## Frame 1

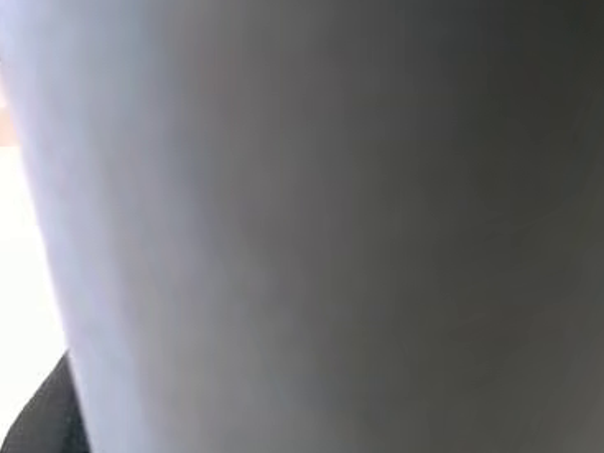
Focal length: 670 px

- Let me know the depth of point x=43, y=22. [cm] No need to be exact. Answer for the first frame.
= 5
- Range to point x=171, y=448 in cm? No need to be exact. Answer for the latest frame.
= 6
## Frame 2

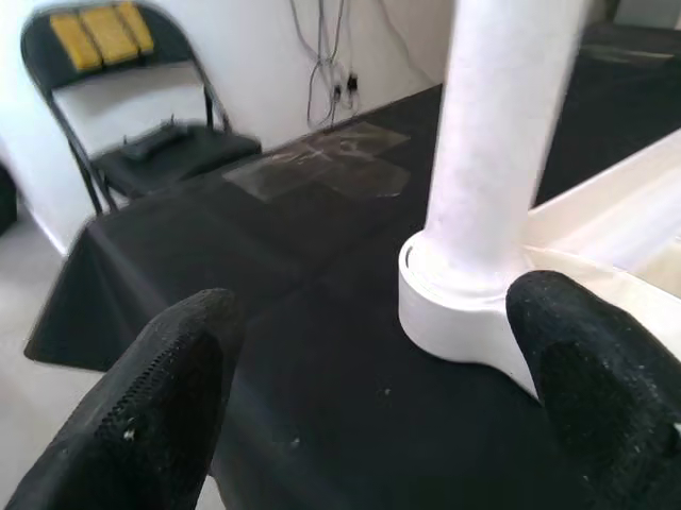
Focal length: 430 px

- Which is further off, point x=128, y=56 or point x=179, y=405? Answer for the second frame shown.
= point x=128, y=56
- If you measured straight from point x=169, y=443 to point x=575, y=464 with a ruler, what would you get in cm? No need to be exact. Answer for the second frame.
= 7
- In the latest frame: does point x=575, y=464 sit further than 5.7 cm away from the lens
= Yes
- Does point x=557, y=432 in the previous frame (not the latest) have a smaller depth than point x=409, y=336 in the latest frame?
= Yes
